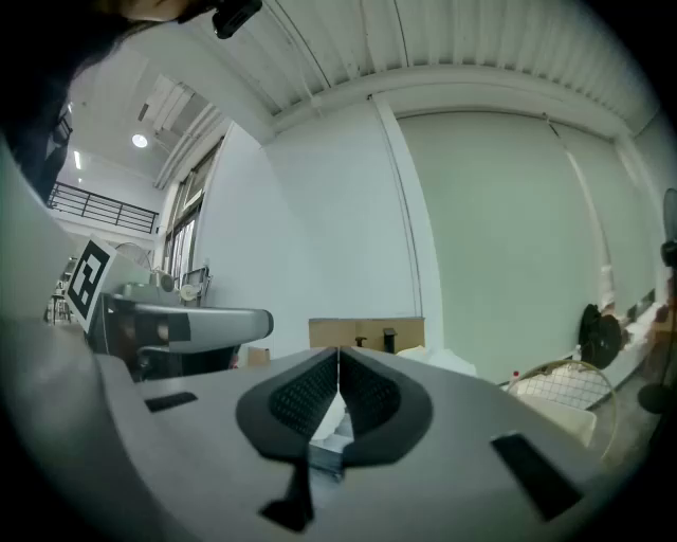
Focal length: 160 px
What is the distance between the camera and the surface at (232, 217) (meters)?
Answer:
about 1.33 m
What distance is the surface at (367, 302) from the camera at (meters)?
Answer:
about 0.78 m
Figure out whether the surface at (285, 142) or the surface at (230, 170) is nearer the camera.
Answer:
the surface at (285, 142)
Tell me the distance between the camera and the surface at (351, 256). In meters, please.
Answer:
about 0.84 m
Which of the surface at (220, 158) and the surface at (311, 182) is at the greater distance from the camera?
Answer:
the surface at (220, 158)
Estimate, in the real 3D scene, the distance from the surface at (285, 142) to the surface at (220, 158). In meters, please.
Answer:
about 1.48 m
